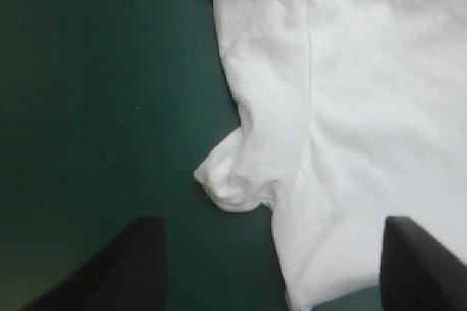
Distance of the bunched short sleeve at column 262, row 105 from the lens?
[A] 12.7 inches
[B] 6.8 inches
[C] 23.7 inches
[A] 12.7 inches
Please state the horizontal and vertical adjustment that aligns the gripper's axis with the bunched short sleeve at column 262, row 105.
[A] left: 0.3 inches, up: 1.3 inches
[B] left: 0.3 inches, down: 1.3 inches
[B] left: 0.3 inches, down: 1.3 inches
